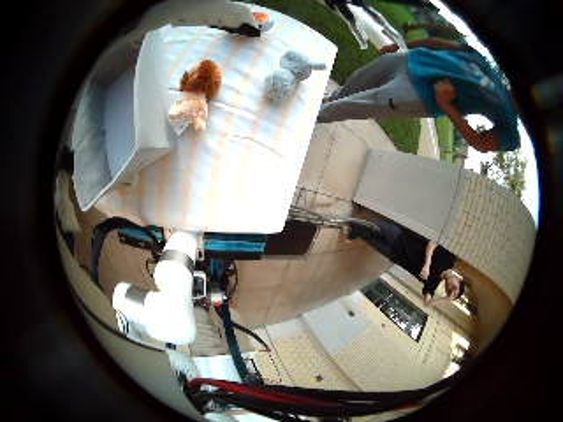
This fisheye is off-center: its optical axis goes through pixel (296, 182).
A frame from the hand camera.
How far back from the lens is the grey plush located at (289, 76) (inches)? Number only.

8.9

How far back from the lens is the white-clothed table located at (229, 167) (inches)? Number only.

11.9

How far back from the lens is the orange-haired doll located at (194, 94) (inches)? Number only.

6.8

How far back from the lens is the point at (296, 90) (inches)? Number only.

12.2

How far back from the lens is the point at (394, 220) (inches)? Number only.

48.6

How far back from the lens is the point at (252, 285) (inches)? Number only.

60.4

